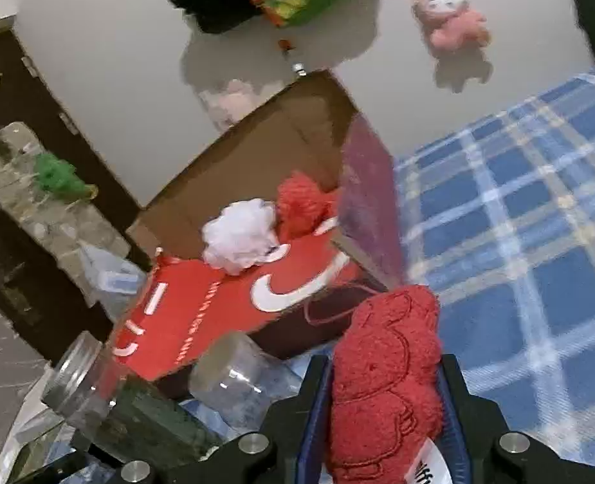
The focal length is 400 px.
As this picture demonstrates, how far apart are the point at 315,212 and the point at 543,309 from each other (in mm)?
289

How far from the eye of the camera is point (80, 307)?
1245mm

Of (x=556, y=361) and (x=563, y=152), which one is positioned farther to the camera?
(x=563, y=152)

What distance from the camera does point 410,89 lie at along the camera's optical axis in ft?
3.88

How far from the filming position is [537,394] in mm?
134

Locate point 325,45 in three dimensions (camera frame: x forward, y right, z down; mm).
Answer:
(1163, 65, -628)

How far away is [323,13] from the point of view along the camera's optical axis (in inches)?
43.56

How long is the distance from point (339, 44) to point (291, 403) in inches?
49.54

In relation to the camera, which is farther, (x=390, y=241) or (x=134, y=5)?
(x=134, y=5)

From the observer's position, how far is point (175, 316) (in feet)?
1.65

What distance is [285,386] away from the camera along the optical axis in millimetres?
187

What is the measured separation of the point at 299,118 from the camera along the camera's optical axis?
1.461 feet

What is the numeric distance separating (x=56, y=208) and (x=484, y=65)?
1.54m

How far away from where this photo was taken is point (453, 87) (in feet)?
3.74

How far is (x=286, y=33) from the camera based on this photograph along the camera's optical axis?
116.8cm

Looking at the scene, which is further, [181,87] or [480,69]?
[181,87]

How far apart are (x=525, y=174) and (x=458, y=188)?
0.06m

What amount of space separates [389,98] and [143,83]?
3.029 ft

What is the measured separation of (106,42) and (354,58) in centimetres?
97.4

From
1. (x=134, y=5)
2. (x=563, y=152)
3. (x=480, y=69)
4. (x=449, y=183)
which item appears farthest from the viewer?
(x=134, y=5)

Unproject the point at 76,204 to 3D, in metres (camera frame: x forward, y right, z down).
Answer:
(1.352, -0.859, -0.151)

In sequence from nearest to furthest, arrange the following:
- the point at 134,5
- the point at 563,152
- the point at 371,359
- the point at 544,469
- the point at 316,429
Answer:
the point at 544,469 → the point at 316,429 → the point at 371,359 → the point at 563,152 → the point at 134,5

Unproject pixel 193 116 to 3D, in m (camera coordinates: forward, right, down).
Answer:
(1.405, -0.400, -0.465)
